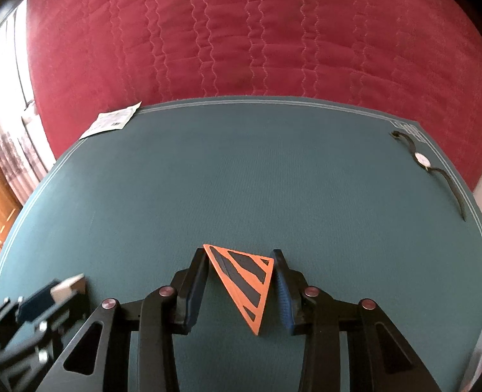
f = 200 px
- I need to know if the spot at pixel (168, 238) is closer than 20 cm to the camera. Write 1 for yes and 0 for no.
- 1
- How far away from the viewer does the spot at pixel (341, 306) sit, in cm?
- 6.8 cm.
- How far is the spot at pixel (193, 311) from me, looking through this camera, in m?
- 0.072 m.
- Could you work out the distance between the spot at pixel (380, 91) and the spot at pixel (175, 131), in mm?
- 405 mm.
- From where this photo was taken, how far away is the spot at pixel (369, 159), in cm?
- 20.2 cm.
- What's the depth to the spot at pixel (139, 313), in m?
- 0.065 m.
